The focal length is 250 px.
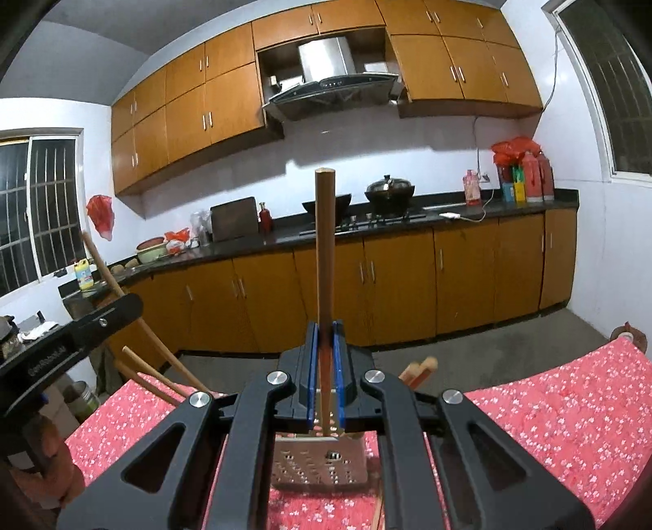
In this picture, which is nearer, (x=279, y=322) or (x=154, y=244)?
(x=279, y=322)

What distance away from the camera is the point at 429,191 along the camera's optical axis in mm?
1707

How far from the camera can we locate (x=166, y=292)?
1.579 meters

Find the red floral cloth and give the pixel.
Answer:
(550,408)

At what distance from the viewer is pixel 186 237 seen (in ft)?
6.559

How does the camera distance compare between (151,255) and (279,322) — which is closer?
(279,322)

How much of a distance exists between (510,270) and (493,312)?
287mm

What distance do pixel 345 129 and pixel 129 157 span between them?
1882mm

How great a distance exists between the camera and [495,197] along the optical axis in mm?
1591

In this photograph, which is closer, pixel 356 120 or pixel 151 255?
pixel 356 120

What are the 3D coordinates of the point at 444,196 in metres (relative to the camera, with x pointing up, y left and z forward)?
(0.511, -0.887, 1.686)

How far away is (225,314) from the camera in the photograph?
5.067 ft

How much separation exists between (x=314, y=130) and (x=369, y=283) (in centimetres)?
121.5

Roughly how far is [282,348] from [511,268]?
5.037ft

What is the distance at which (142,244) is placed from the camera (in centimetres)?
184.4

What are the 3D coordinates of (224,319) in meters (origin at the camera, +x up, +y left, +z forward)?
(-0.364, 0.675, 1.557)

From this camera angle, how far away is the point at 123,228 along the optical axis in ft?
5.987

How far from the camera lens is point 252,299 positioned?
148.1 centimetres
